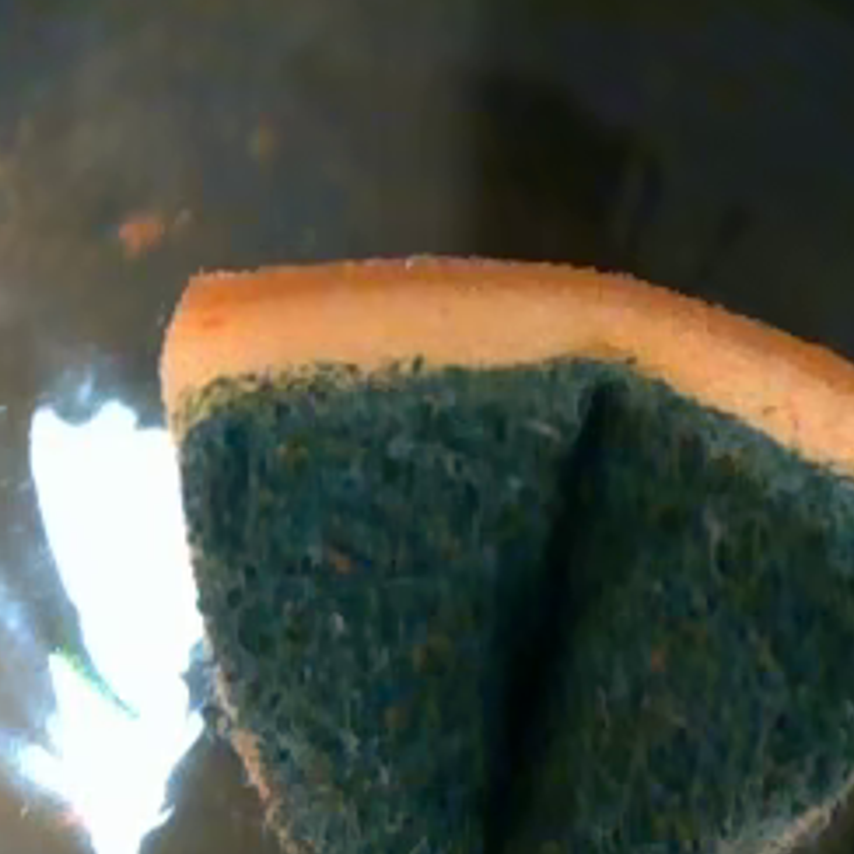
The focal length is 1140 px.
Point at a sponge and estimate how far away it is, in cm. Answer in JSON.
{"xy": [603, 551], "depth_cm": 7.3}
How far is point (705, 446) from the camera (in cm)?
7.0
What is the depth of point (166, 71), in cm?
14.3
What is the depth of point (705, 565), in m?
0.07
